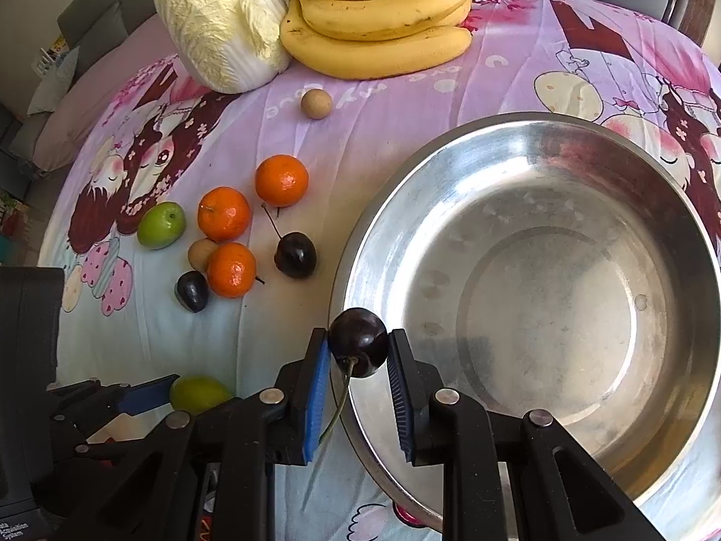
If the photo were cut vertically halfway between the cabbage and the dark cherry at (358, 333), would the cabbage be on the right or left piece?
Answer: Left.
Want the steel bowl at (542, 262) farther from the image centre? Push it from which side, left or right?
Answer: Left.
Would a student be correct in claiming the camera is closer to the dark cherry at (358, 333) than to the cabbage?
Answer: Yes.
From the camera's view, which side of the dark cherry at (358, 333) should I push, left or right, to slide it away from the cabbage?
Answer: Left.
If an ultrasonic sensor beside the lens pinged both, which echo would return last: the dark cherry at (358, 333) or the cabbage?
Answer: The cabbage.
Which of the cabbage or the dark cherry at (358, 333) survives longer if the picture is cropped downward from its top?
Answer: The dark cherry.
